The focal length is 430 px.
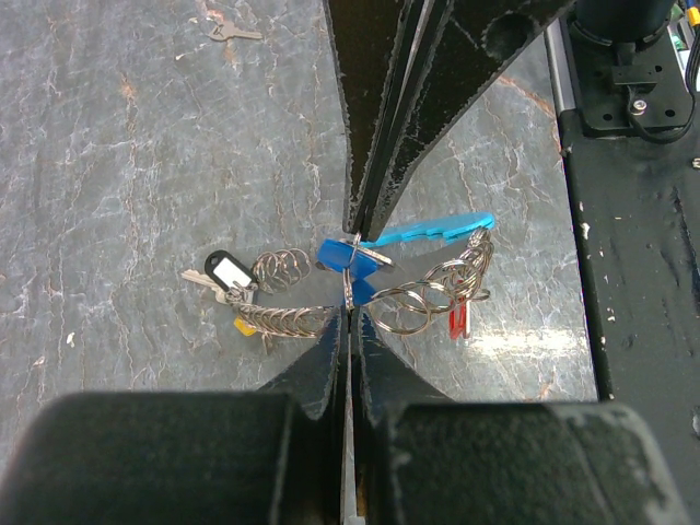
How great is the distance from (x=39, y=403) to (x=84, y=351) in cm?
4.3

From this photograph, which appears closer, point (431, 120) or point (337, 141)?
point (431, 120)

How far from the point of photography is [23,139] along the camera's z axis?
0.389 metres

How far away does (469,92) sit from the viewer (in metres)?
0.087

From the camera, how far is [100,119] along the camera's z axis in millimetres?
383

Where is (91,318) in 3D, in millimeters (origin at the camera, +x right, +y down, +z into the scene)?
(-193, 40, 310)

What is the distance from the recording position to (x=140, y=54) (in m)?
0.408

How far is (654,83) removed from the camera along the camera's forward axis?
0.298m

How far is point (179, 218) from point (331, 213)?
0.120 m

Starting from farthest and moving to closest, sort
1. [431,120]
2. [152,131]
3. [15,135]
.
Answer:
[15,135], [152,131], [431,120]

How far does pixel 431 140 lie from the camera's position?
0.329 ft

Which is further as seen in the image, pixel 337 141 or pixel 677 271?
pixel 337 141

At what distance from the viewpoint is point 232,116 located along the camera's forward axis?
0.361 m

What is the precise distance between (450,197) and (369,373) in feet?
0.765

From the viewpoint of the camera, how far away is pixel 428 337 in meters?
0.269

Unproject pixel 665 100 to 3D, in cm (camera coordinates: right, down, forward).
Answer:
(21.5, -11.4, 29.5)

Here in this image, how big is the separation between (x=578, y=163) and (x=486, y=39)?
0.843 ft
